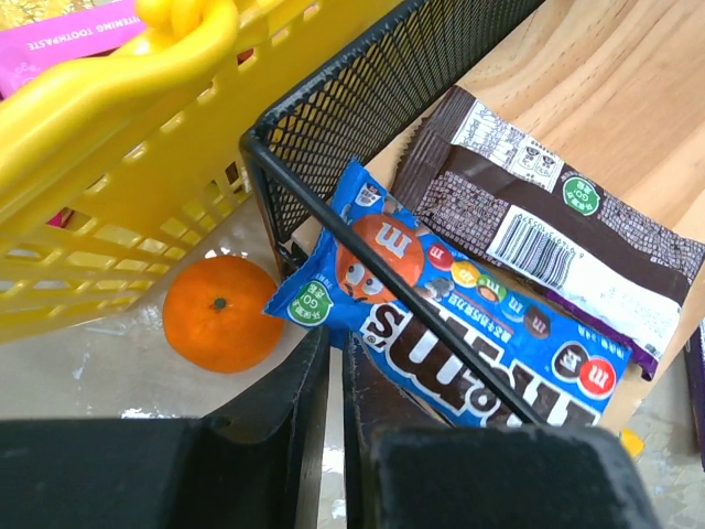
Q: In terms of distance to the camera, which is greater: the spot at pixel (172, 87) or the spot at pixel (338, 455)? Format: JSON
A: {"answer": "spot at pixel (338, 455)"}
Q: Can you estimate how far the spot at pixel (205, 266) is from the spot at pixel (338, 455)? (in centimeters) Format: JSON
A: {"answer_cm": 16.8}
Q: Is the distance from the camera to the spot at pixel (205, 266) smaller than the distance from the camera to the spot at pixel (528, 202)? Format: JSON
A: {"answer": false}
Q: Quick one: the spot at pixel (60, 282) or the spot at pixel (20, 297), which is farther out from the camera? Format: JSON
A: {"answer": "spot at pixel (60, 282)"}
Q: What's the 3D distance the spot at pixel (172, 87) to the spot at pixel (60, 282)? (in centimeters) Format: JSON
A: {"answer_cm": 13.4}
